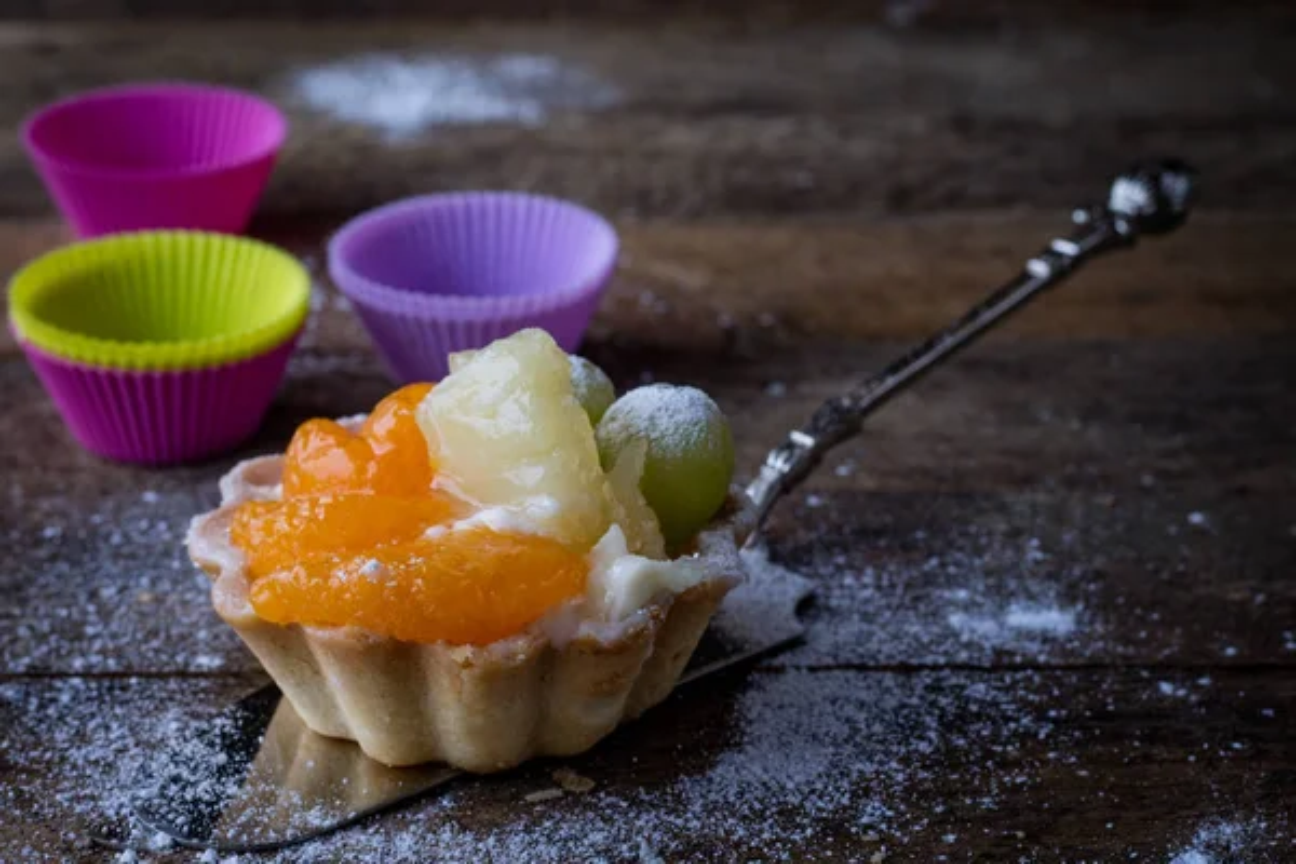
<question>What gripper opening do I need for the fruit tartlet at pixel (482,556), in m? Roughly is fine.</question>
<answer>0.08 m</answer>
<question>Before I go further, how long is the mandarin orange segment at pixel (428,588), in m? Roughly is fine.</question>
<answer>0.05 m</answer>
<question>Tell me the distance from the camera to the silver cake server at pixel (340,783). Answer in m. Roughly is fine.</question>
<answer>0.37 m</answer>
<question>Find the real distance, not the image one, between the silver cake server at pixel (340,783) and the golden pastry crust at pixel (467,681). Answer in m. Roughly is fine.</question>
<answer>0.03 m</answer>
